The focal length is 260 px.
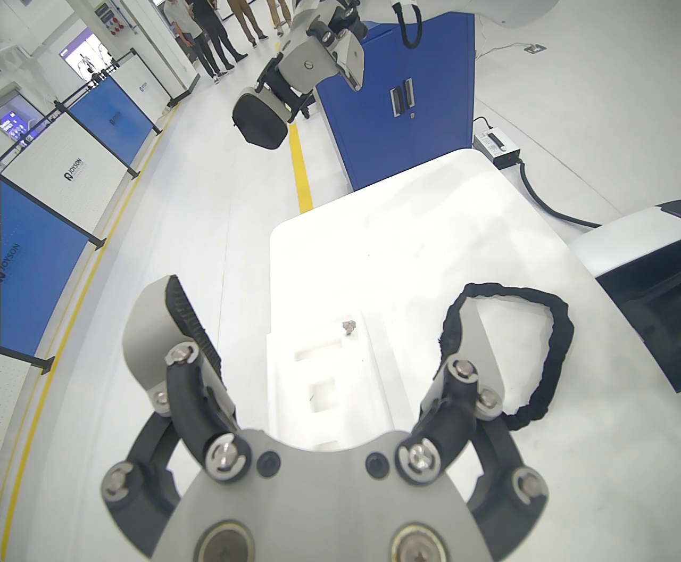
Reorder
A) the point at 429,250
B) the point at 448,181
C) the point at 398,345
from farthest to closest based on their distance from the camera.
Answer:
the point at 448,181 → the point at 429,250 → the point at 398,345

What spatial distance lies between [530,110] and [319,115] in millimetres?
1637

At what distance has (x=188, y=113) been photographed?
4193mm

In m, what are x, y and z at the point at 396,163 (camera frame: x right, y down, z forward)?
(0.346, -0.597, 1.236)

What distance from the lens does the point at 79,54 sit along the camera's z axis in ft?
11.557

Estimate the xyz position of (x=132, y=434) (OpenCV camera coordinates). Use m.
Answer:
(-1.029, 0.796, 1.287)

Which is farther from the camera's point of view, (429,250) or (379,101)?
(379,101)

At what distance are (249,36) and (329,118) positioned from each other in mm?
4858

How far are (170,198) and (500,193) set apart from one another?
118.25 inches

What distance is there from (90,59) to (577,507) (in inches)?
261.19

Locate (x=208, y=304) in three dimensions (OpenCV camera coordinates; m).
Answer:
(-0.740, 0.119, 1.592)

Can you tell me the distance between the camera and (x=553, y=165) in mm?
1214

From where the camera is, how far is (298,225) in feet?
2.407

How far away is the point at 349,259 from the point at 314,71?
1.313ft

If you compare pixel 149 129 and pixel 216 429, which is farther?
pixel 149 129

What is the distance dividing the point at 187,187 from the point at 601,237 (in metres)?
3.075

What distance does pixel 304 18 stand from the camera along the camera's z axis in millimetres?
222

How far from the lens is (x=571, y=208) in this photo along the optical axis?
107.4cm

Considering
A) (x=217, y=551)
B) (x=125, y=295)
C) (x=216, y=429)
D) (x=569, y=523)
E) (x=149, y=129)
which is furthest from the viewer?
(x=149, y=129)

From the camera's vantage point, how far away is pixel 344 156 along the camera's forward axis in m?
1.173

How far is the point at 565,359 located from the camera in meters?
0.351

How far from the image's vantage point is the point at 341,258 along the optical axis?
24.22 inches

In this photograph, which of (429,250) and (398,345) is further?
(429,250)
